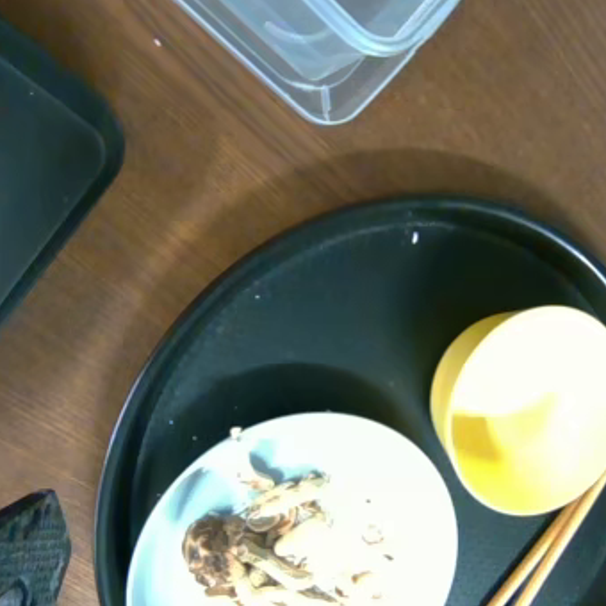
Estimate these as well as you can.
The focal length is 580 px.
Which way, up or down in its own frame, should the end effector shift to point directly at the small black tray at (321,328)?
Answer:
Down
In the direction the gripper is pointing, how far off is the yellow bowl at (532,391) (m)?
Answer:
~0.242 meters
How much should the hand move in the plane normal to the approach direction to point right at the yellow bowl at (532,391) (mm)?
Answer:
Right 113 millimeters; down 135 millimeters
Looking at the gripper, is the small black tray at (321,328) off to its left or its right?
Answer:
Left
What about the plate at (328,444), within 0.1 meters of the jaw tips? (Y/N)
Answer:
N
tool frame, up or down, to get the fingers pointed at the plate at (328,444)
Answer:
Down
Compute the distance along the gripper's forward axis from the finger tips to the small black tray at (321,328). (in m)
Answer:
~0.216 meters
